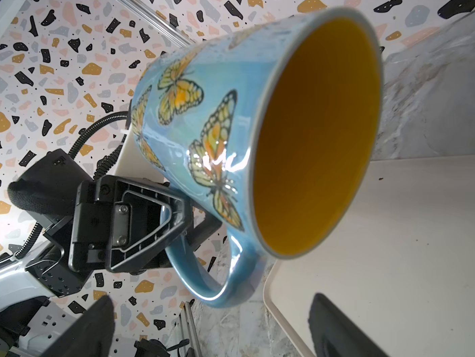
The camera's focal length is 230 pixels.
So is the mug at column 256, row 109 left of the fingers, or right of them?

right

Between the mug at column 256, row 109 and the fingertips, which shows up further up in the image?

the mug at column 256, row 109

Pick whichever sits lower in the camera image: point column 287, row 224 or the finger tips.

the finger tips

